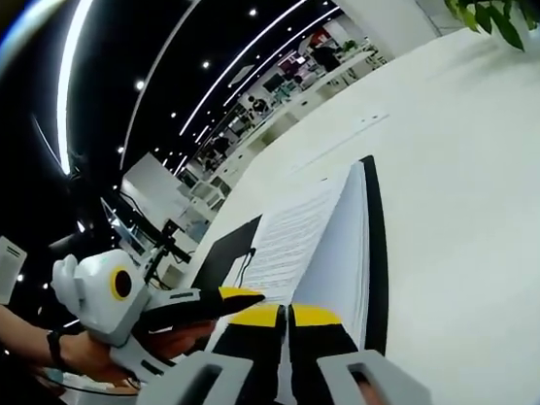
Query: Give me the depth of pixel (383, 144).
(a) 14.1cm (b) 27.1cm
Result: b
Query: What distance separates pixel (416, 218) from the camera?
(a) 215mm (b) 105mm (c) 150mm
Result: c
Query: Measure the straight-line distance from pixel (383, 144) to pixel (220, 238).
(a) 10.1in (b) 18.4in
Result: b
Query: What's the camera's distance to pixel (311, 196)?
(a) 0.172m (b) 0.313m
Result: b
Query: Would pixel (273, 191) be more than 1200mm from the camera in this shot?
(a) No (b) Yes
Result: a
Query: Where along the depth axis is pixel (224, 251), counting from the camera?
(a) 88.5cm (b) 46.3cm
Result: b
